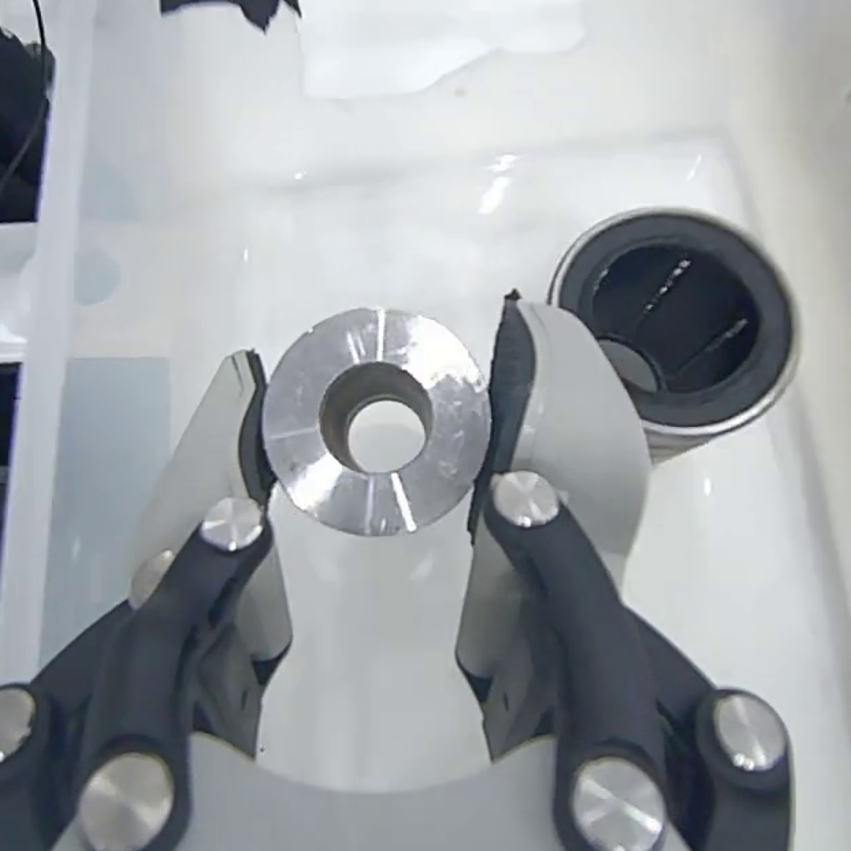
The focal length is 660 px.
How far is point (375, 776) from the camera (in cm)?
18.2
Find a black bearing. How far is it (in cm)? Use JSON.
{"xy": [682, 334], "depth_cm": 16.3}
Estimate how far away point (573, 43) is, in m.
0.181
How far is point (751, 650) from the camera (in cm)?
17.9
